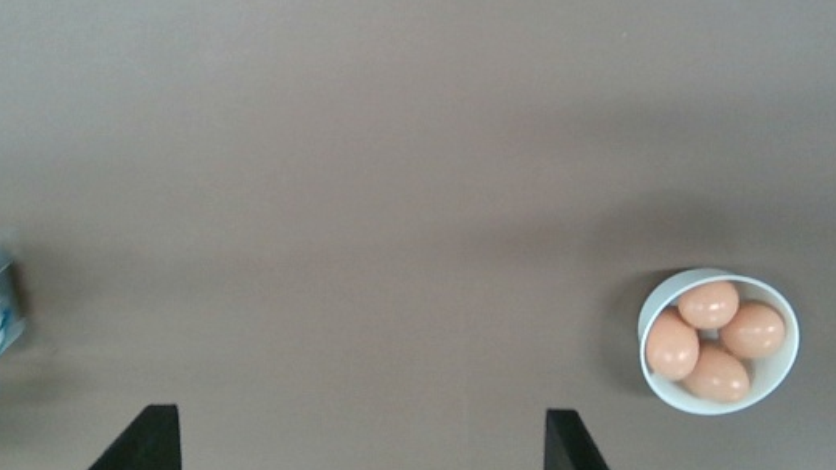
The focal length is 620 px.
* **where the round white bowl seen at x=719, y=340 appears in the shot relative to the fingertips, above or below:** above
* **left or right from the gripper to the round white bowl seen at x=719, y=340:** right
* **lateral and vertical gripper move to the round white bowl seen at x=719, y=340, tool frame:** right 0.26 meters, down 0.09 meters
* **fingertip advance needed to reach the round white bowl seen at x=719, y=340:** 0.32 meters
